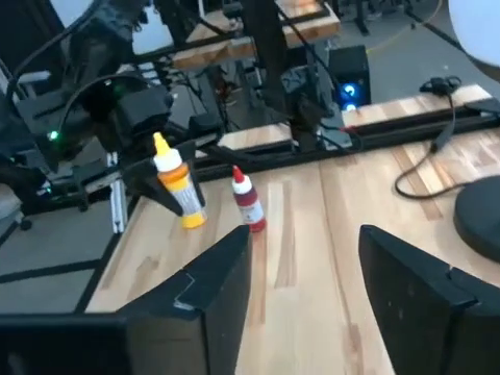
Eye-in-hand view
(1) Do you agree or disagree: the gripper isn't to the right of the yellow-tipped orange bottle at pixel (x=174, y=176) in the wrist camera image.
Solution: Disagree
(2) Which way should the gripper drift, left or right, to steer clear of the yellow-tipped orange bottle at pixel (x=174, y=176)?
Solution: Right
